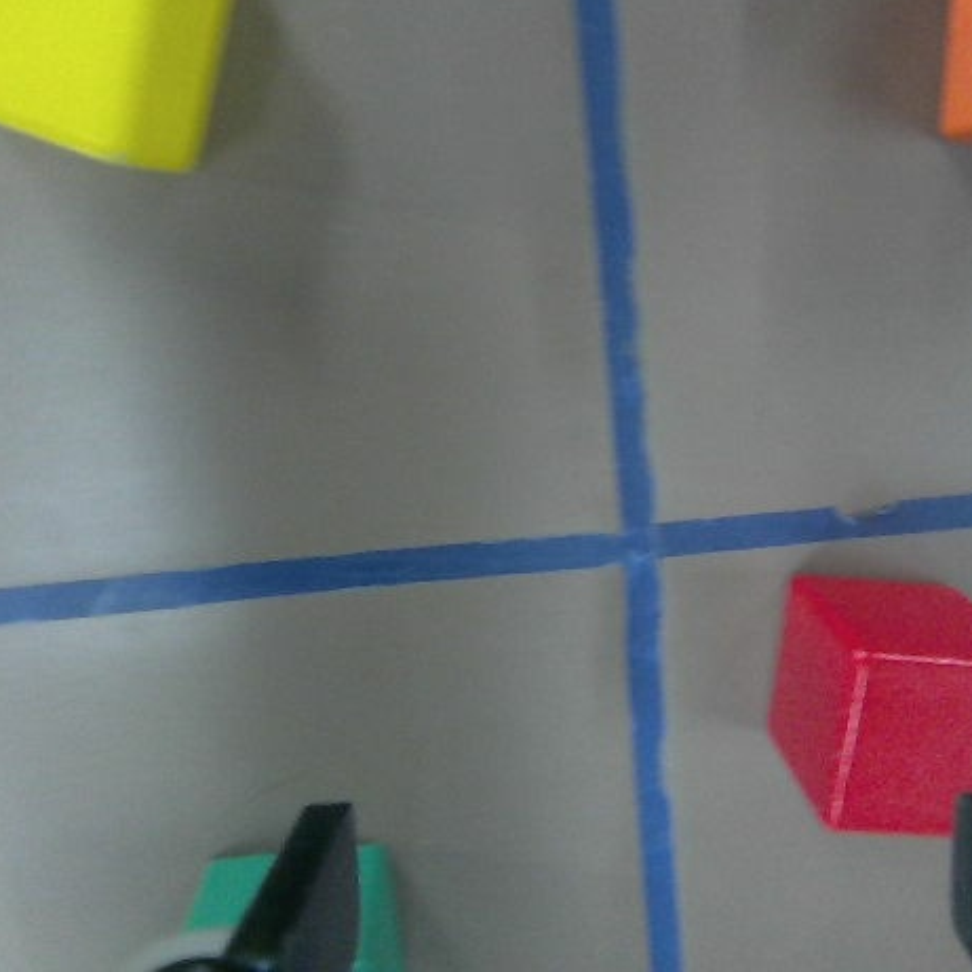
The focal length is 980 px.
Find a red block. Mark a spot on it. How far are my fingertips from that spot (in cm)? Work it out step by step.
Where the fingertips would meet: at (646, 819), depth ≈ 16.0 cm
Red block: at (909, 698), depth ≈ 25.0 cm
Forward = object depth − fingertip depth = 25.0 − 16.0 = 9.0 cm
Right of the fingertips ≈ 7.4 cm
Down from the fingertips ≈ 0.2 cm
Straight-line distance = √(forward² + right² + down²) = √(9.0² + 7.4² + 0.2²) = 11.7 cm
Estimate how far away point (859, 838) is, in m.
0.33
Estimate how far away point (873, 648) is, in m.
0.25
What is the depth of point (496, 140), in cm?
25.7
